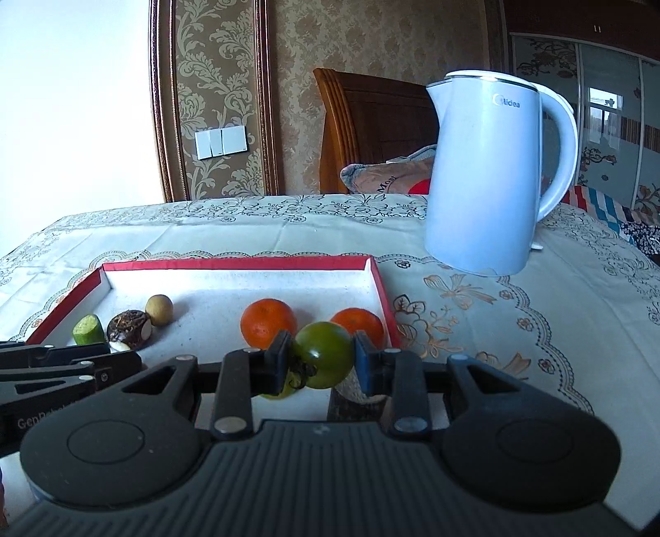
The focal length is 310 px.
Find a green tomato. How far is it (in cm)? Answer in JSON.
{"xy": [321, 343], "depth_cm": 12.2}
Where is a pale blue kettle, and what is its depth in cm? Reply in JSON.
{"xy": [486, 204], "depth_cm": 29.9}
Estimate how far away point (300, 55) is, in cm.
100.2
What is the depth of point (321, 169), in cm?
122.3
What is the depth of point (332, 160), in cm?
116.9
